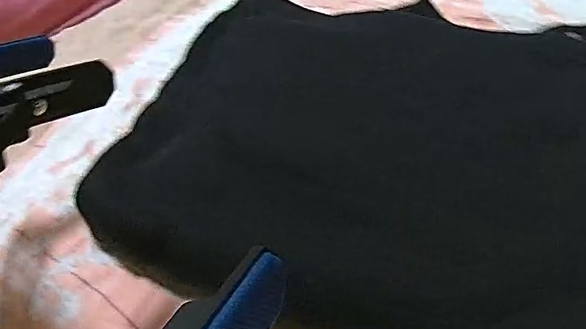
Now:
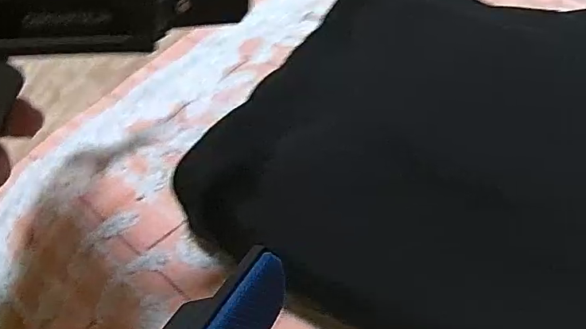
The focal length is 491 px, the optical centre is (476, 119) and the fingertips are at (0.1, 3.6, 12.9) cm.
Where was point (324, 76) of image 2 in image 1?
[190, 102]
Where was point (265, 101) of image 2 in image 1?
[145, 130]
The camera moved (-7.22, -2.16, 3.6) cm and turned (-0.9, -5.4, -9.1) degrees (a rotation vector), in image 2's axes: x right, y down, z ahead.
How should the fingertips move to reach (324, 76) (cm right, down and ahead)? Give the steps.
Match in image 1: (190, 102)
Lens distortion: too large to triangulate
Estimated depth ≈ 26.2 cm
Right of the camera ≈ -8.5 cm
Down from the camera ≈ -2.4 cm
From the fingertips = (right, down, depth) - fingertips = (-8.5, -2.4, 26.2) - (0.1, 3.6, 12.9) = (-8.6, -6.0, 13.3) cm
Would closing now pinch that exact spot? no
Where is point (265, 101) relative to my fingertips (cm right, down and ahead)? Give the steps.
Match in image 1: (145, 130)
Lens distortion: too large to triangulate
Estimated depth ≈ 24.4 cm
Right of the camera ≈ -11.2 cm
Down from the camera ≈ -1.0 cm
From the fingertips = (right, down, depth) - fingertips = (-11.2, -1.0, 24.4) - (0.1, 3.6, 12.9) = (-11.3, -4.6, 11.5) cm
Would closing now pinch that exact spot? no
